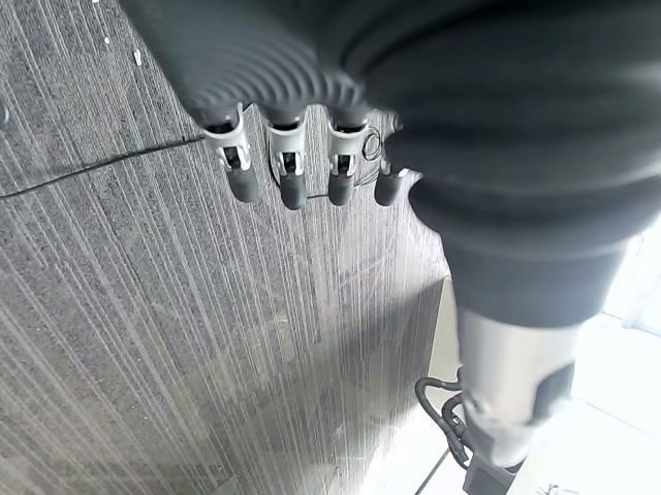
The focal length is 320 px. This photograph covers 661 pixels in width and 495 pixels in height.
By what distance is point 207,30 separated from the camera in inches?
2.60

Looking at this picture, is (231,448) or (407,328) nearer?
(231,448)

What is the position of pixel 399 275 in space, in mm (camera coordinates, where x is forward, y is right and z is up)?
(1498, 303, -37)

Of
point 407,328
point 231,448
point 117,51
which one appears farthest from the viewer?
point 407,328

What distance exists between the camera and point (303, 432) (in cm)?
138.7

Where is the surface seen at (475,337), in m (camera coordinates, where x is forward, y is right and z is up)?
(0.093, 0.041, -0.020)

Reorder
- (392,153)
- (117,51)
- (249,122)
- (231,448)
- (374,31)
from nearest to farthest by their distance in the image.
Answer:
(374,31) < (392,153) < (117,51) < (249,122) < (231,448)

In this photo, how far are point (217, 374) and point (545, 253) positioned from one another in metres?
1.019

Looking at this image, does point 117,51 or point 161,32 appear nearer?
point 161,32

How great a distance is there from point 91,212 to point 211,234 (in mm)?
240

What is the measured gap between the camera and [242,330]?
3.149 ft

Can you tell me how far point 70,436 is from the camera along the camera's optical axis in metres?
0.722

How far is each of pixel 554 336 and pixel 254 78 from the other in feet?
0.331

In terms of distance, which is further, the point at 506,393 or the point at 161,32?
the point at 506,393

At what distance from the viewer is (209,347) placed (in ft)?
2.952

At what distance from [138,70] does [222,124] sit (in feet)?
2.154

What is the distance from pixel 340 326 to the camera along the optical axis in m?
1.303

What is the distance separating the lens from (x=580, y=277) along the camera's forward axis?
0.239 ft

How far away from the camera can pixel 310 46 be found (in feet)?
0.230

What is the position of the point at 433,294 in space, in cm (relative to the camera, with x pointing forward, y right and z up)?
(187.0, 57.7, -15.5)

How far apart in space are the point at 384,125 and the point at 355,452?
1721mm

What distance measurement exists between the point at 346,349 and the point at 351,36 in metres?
1.393

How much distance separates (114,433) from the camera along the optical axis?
79.1 cm
